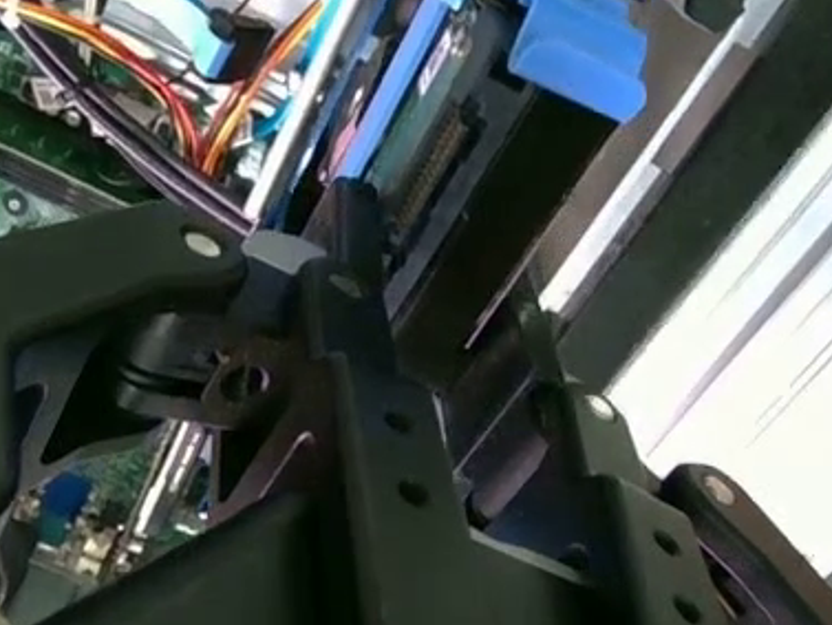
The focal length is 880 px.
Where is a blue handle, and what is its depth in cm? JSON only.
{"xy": [577, 45], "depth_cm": 12.0}
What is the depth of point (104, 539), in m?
0.464
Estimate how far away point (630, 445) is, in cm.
11.8
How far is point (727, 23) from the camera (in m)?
0.183
